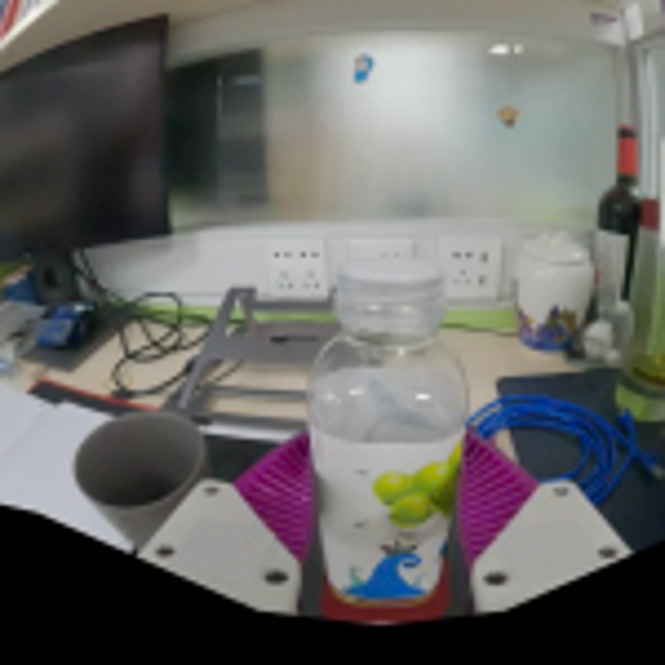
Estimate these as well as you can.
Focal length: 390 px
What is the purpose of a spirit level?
A spirit level is used to check whether a surface is perfectly horizontal or vertical.
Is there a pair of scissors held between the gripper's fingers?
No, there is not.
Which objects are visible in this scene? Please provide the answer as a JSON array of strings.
["clear bottle", "grey cup", "blue cable", "black cables", "monitor", "grey stand", "white jar", "dark bottle with a red top", "wall sockets", "purple gripper fingers"]
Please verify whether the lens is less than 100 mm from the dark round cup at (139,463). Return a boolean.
false
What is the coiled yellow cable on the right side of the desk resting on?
The coiled cable on the right is blue rather than yellow, and it rests on a dark, flat surface.
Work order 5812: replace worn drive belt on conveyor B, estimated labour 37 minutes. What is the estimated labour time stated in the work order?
The estimated labour time is 37 minutes.
